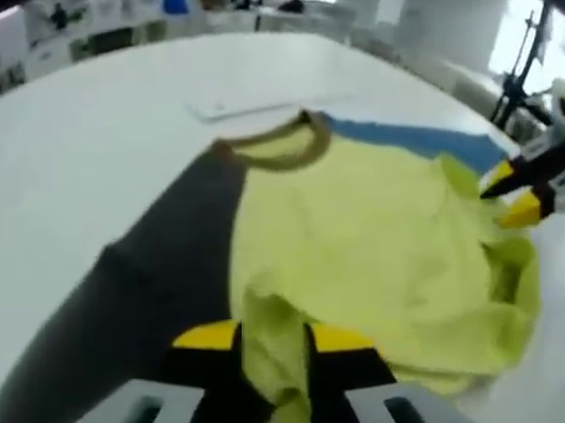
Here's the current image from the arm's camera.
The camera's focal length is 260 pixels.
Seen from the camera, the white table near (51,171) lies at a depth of 196 millimetres.
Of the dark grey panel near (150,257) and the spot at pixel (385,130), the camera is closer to the dark grey panel near (150,257).
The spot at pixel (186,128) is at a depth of 272 millimetres.
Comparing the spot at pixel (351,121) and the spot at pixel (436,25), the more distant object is the spot at pixel (436,25).
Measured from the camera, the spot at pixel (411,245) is 190 millimetres away.
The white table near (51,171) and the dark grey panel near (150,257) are 180 millimetres apart.
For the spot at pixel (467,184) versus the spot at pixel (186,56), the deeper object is the spot at pixel (186,56).
